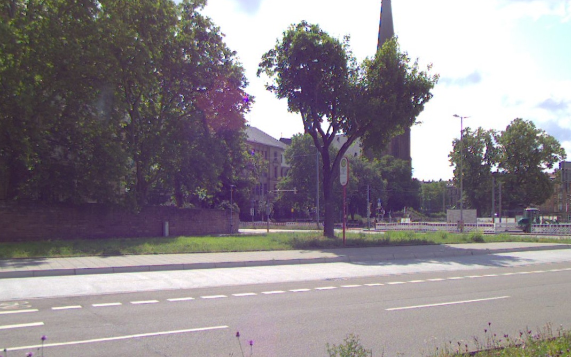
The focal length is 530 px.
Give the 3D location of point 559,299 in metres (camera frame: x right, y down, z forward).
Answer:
(4.68, 1.99, 9.16)

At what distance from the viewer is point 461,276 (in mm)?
13044

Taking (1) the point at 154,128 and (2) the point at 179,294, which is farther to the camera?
(1) the point at 154,128

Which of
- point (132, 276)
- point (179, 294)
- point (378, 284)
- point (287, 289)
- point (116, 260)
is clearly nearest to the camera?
point (179, 294)

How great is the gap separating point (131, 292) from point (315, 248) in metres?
9.89

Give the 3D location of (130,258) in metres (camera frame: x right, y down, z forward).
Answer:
(-4.51, 2.22, 14.97)

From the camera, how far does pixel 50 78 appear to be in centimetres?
2535

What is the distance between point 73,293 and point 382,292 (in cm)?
601

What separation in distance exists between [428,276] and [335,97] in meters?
16.8

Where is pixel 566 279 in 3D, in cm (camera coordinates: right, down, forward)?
(632, 219, 1206)

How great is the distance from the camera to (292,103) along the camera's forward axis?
2911cm

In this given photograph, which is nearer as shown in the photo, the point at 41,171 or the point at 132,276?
the point at 132,276

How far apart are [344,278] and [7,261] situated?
8914 mm

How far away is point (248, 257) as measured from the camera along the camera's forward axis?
53.1 feet

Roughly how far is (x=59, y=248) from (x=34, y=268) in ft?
12.0

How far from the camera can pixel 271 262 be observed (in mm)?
16194

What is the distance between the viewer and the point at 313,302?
8.93 metres

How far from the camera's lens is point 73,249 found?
16.4 meters

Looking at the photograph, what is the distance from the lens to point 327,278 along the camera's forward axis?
12782 mm

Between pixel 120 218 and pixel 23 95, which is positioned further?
pixel 120 218

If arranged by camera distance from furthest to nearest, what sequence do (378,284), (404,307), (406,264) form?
(406,264)
(378,284)
(404,307)

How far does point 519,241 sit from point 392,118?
25.7 feet

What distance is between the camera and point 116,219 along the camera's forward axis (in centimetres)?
3642
